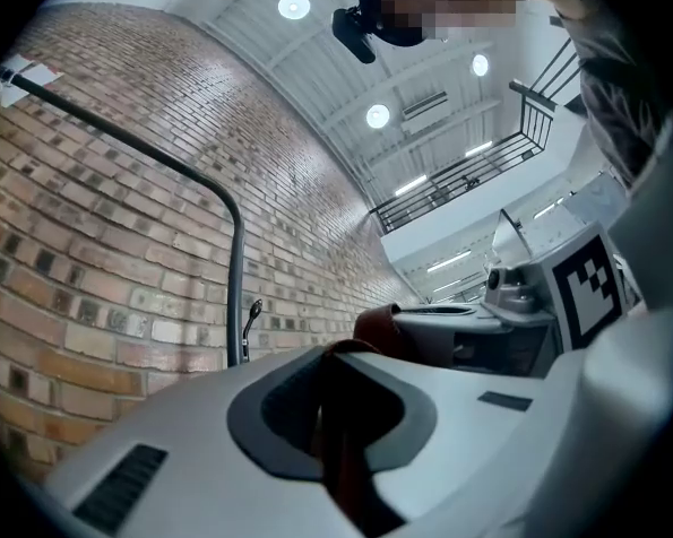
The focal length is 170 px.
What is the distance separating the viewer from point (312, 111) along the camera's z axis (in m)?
3.061

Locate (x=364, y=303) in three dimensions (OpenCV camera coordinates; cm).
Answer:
(22.6, 27.5, 134.5)

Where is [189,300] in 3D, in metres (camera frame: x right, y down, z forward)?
(-0.374, 0.085, 0.348)

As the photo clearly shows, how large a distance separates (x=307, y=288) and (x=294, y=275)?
0.092 metres

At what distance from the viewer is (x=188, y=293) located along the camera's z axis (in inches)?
13.81

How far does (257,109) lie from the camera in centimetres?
113.1

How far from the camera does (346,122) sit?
3462 mm

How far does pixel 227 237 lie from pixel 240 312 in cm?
38.6

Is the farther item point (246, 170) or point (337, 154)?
point (337, 154)

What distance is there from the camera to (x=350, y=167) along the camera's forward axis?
14.544 feet

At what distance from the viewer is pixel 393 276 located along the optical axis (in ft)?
9.949

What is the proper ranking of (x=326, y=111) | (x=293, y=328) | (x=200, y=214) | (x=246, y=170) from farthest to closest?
(x=326, y=111) > (x=246, y=170) > (x=293, y=328) > (x=200, y=214)

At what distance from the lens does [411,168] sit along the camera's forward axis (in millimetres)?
4910

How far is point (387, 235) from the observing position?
353.0cm

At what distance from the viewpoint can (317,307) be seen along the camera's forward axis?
31.83 inches

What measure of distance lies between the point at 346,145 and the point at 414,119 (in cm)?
203.2

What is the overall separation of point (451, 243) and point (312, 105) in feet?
14.374

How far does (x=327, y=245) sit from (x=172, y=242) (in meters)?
0.926

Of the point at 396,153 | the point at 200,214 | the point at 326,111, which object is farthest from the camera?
the point at 396,153

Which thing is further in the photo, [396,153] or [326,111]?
[396,153]

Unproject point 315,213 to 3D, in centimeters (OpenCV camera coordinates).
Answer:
(-16.0, -42.2, 123.2)

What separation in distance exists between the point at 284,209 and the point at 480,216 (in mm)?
3469

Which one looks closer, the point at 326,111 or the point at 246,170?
the point at 246,170
